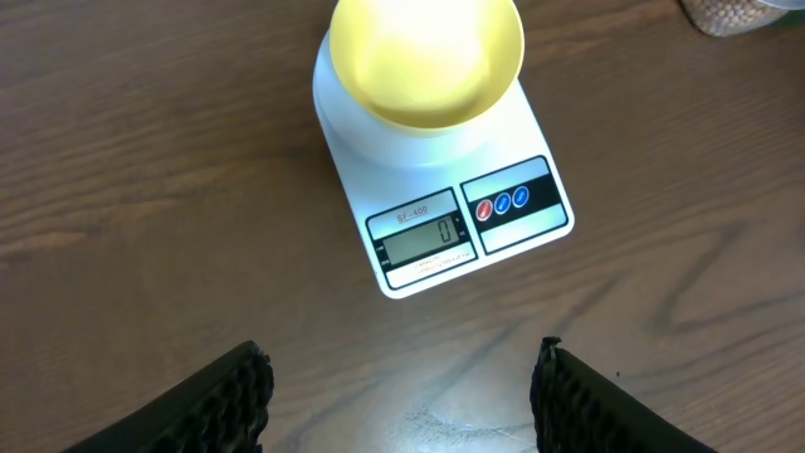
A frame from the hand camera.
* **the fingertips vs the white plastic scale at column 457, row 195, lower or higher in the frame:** lower
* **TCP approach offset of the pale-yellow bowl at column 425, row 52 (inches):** 9.5
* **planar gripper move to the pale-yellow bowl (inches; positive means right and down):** (0.6, -2.2)
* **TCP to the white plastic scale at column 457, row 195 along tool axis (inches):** 8.1
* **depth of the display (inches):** 11.5
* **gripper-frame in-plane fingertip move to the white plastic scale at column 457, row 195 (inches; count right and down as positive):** (1.5, 1.5)
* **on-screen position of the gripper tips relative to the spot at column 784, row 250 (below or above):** below
